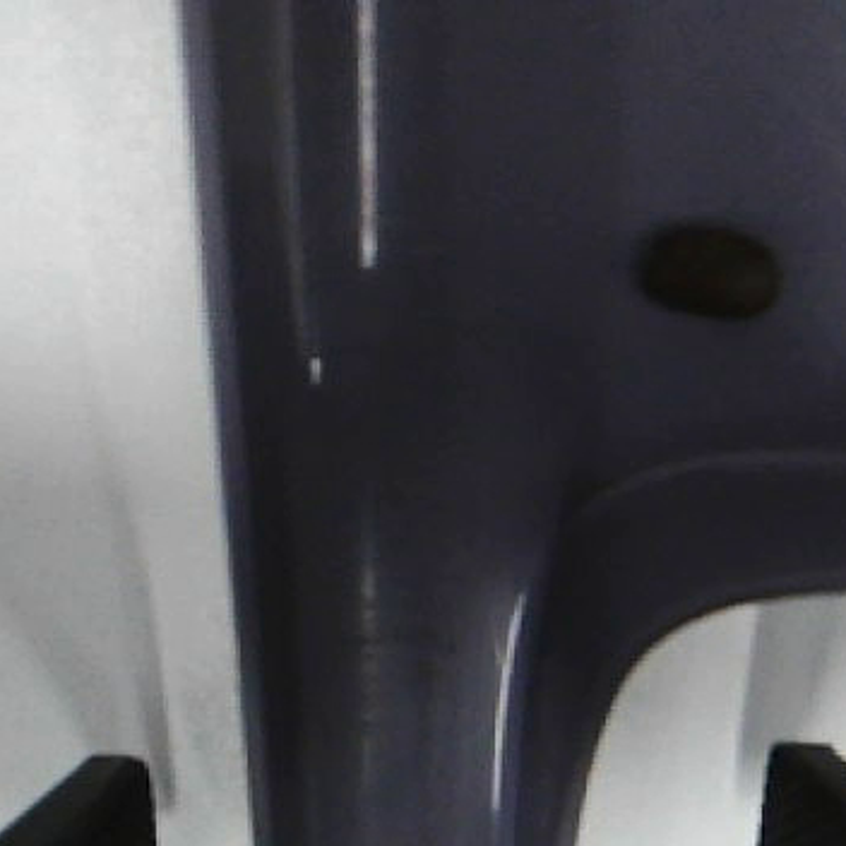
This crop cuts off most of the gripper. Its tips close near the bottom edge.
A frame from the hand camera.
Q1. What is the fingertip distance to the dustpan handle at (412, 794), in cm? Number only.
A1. 1.4

